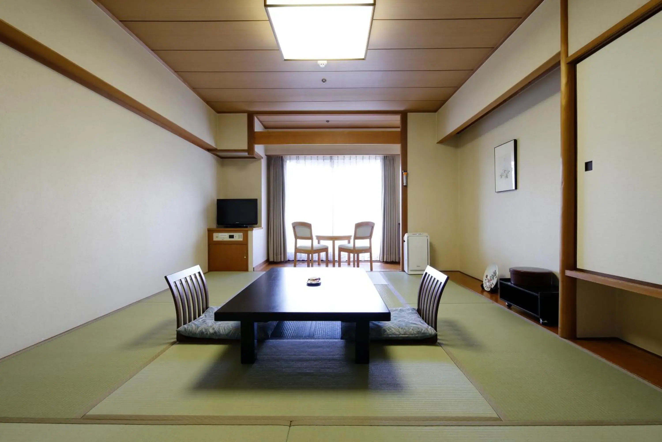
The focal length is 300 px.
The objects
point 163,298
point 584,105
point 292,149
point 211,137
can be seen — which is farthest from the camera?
point 292,149

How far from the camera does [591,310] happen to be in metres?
2.28

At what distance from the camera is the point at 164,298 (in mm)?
3449

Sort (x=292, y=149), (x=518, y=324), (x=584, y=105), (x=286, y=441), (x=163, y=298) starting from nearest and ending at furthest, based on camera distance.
(x=286, y=441)
(x=584, y=105)
(x=518, y=324)
(x=163, y=298)
(x=292, y=149)

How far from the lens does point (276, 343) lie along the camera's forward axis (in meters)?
2.17

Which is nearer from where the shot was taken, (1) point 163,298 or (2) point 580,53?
(2) point 580,53

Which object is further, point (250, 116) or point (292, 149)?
point (292, 149)

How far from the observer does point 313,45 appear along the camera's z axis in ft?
9.36

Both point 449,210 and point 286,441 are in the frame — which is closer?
point 286,441

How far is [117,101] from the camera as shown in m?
3.03

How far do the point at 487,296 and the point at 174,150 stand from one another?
441 centimetres

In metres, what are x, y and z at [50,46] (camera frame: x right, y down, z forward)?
(-1.95, -1.21, 2.11)

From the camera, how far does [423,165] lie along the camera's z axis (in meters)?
5.16

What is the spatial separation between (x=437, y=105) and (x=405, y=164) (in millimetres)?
1047

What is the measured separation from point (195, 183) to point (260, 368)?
3721 millimetres

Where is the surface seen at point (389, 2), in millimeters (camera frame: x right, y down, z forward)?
(490, -1822, 2535)

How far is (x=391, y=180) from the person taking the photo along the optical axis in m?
6.78

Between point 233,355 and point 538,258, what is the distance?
2987 millimetres

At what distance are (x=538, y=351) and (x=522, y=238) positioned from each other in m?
1.61

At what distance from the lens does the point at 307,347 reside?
2.12 m

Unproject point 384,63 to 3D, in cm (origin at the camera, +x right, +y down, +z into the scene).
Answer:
(63, -183, 354)

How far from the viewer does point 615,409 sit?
144 centimetres

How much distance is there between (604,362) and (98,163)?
4.19 meters
